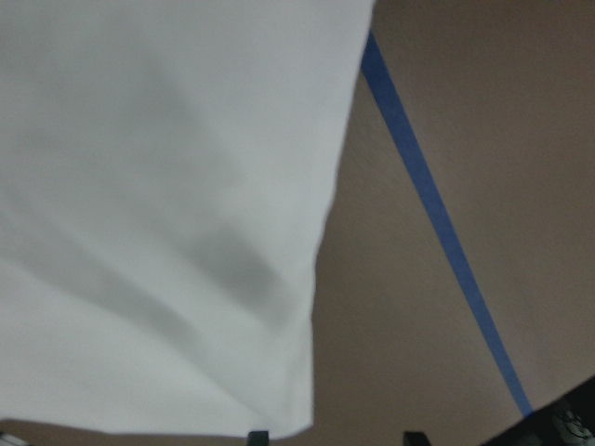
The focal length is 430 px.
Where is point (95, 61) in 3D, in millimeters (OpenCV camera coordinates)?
(-73, -57, 153)

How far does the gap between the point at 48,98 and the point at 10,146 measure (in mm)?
24

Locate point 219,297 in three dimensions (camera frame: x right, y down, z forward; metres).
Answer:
(-0.040, 0.039, 0.221)

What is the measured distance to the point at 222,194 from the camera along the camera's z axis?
192 mm

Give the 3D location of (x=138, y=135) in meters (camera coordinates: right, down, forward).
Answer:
(-0.063, -0.034, 0.170)

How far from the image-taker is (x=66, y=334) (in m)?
0.207

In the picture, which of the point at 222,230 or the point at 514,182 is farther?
the point at 514,182

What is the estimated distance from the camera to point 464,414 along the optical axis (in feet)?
1.112

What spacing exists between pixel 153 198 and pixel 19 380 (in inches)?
4.80

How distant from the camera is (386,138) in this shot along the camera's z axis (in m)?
0.198

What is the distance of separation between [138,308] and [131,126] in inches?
3.60

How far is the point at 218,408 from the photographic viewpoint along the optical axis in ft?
0.865

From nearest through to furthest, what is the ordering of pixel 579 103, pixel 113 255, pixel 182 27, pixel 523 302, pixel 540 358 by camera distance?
1. pixel 182 27
2. pixel 113 255
3. pixel 579 103
4. pixel 523 302
5. pixel 540 358

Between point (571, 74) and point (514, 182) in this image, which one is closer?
point (571, 74)

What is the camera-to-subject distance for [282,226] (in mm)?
208

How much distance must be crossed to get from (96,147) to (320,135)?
0.300ft

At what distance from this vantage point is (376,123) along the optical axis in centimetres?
19.3

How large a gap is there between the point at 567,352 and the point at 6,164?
1.249 ft

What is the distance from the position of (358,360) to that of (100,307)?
15.6 centimetres

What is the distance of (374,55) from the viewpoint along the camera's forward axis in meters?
0.177

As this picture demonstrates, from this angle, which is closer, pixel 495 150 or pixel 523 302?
pixel 495 150

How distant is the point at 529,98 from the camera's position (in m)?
0.206

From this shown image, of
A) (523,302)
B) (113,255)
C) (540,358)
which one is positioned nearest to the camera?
(113,255)
